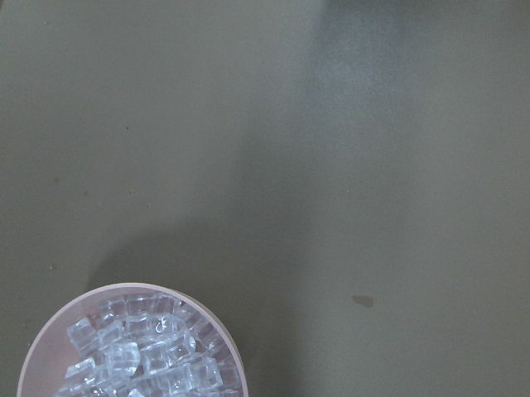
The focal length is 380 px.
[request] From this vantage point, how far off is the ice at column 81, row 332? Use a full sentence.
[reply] In this image, the depth of the ice at column 81, row 332 is roughly 14.1 inches.
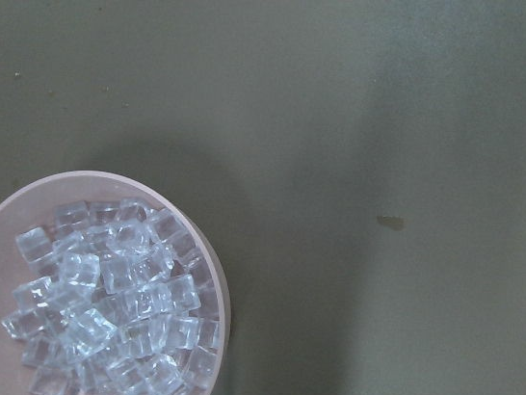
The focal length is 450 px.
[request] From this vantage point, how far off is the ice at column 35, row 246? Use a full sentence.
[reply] In this image, the depth of the ice at column 35, row 246 is roughly 13.3 inches.
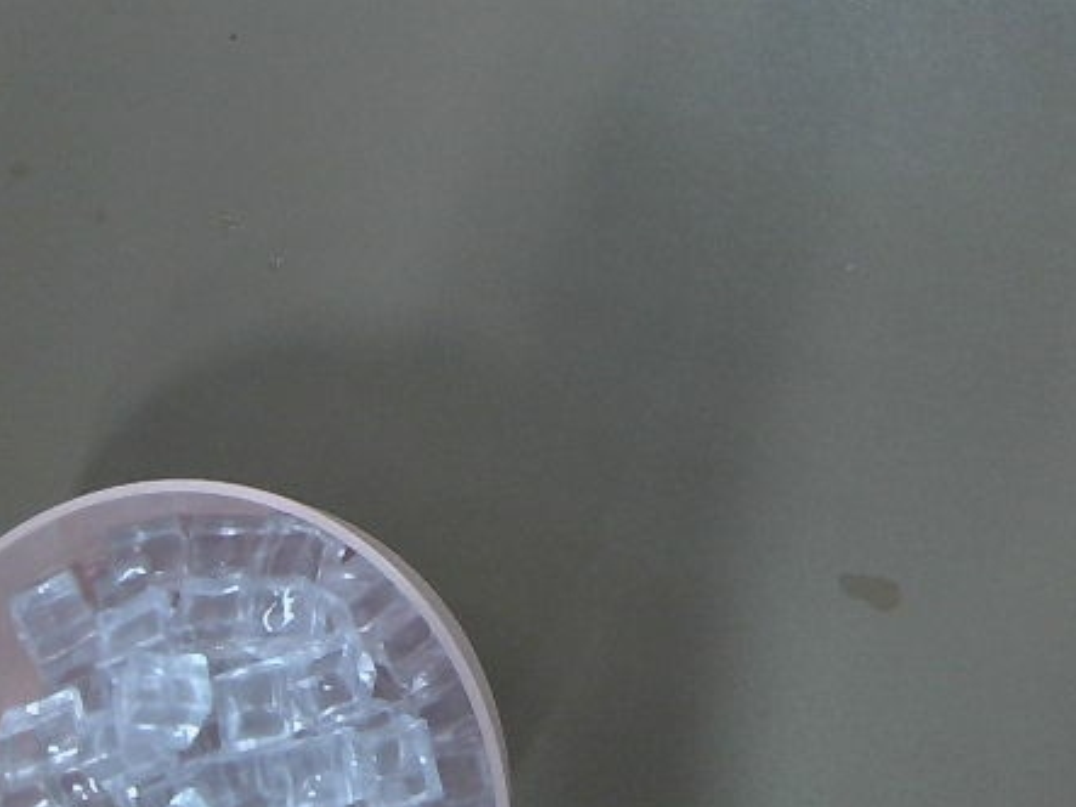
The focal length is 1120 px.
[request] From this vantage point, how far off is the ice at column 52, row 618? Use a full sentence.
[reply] In this image, the depth of the ice at column 52, row 618 is roughly 14.3 inches.
